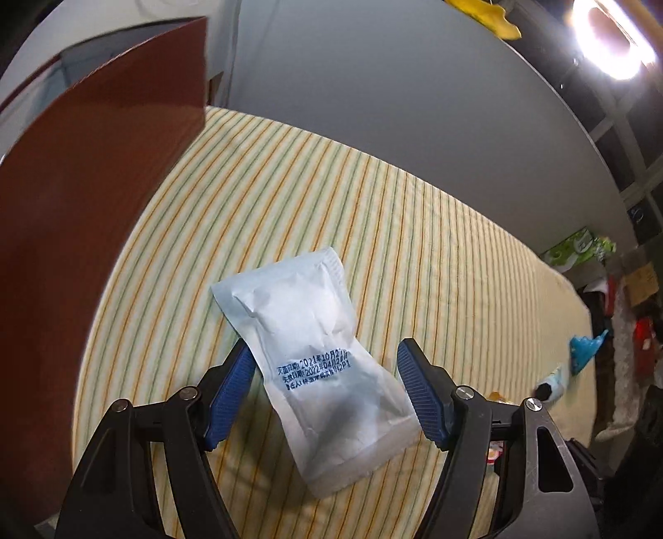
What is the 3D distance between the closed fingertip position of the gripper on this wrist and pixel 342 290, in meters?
0.029

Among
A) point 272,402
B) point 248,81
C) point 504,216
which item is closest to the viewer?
point 272,402

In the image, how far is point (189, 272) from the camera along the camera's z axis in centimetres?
13.1

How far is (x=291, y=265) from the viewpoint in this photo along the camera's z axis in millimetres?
140

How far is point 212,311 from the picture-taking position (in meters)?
0.127

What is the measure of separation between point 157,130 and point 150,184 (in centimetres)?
3.7

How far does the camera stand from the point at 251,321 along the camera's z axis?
0.121 meters

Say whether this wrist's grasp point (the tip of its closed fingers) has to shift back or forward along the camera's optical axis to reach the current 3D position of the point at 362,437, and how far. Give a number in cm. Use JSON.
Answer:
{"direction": "back", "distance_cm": 2.1}

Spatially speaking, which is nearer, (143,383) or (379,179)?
(143,383)

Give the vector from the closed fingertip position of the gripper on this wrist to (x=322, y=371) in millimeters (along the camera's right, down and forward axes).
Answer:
(-2, 12, -12)

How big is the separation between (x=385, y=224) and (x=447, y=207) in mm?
83

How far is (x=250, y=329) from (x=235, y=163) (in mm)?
123

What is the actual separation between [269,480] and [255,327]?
8.4cm

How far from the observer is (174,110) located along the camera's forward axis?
0.393 ft

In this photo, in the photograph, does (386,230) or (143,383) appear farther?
(386,230)

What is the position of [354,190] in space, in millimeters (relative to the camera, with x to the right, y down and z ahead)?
(22, -65, 188)

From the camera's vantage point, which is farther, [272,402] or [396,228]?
[396,228]

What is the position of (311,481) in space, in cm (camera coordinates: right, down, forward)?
(-0.8, 10.3, 9.7)

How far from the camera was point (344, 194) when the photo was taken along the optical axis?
0.602ft

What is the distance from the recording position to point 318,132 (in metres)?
0.562

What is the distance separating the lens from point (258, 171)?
0.171 meters

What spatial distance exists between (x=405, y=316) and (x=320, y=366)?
6.9cm

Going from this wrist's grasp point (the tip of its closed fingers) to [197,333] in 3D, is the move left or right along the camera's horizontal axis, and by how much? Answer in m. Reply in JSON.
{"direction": "left", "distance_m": 0.068}

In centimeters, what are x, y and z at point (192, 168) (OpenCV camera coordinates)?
(-9.9, -7.9, 15.7)

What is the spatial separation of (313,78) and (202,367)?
56.9 cm

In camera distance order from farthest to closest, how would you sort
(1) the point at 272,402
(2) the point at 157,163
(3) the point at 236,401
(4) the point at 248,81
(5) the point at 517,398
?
(4) the point at 248,81
(5) the point at 517,398
(2) the point at 157,163
(1) the point at 272,402
(3) the point at 236,401

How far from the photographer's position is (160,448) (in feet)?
0.293
